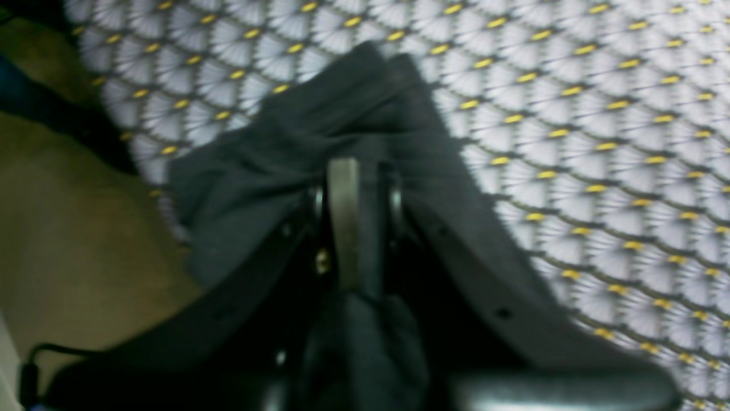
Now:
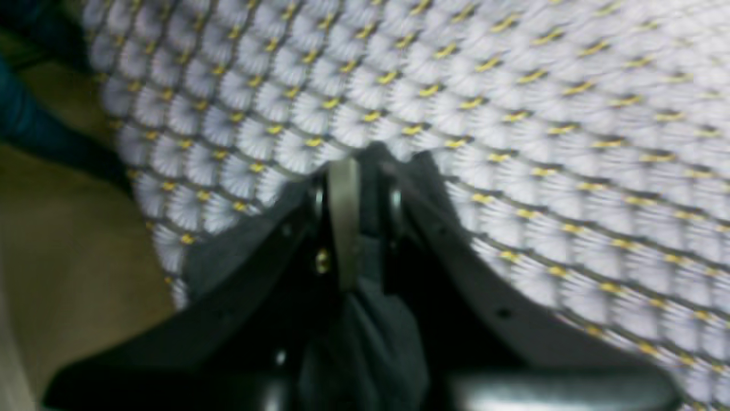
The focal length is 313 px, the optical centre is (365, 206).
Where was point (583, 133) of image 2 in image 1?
[565, 40]
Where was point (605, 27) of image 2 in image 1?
out of view
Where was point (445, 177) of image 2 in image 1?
[432, 84]
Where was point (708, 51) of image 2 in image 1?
out of view
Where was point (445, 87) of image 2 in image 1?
out of view
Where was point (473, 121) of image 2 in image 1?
[460, 26]
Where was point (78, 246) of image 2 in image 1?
[41, 211]
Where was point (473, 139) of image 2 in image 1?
[460, 45]
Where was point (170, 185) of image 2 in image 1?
[147, 93]
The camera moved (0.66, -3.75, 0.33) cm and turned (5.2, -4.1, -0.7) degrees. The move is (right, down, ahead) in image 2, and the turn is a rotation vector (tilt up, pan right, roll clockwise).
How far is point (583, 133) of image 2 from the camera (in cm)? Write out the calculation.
Same point in image 1: (565, 40)
Lens distortion: small
With the camera's turn undone = (565, 40) rotated by (-5.2, 4.1, 0.7) degrees = (590, 70)
Disparity in y = 70 − 133 = -63 px
Pixels from centre = 70 − 206 = -136 px
Depth = (focal length × move down − pixels from centre × move ahead) / disparity = (313 × (-3.75) − (-136) × 0.33) / (-63) = (-1173.75 − (-44.88)) / (-63) = -1128.87 / (-63) = 17.9 cm
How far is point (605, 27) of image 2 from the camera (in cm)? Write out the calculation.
Same point in image 1: out of view, so can't triangulate
Estimated depth ≈ 18.1 cm
